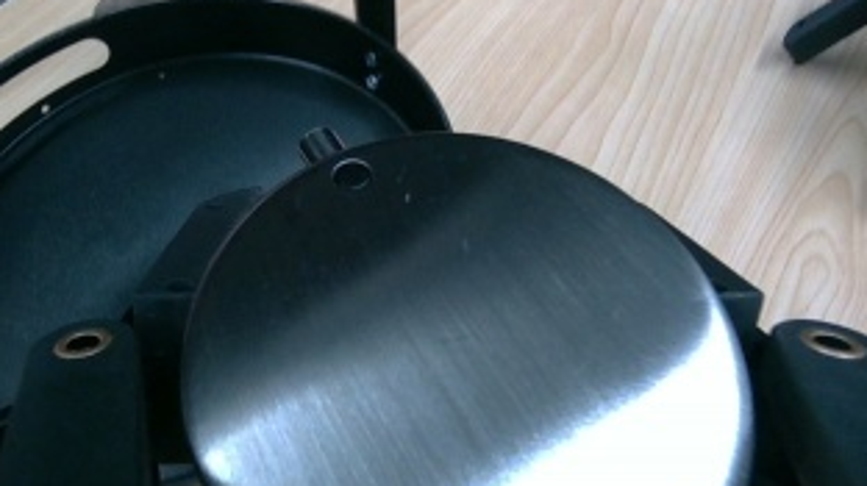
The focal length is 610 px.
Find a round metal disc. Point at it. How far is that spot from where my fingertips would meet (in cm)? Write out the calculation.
Where the fingertips would meet: pixel (418, 270), depth ≈ 11.4 cm
Round metal disc: pixel (468, 379), depth ≈ 6.7 cm
Forward = object depth − fingertip depth = 6.7 − 11.4 = -4.7 cm
Right of the fingertips ≈ 0.2 cm
Down from the fingertips ≈ 0.9 cm
Distance = √(forward² + right² + down²) = √((-4.7)² + 0.2² + 0.9²) = 4.8 cm
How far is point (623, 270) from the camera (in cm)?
7.4
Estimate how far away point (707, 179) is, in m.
0.278
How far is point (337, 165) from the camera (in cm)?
8.8
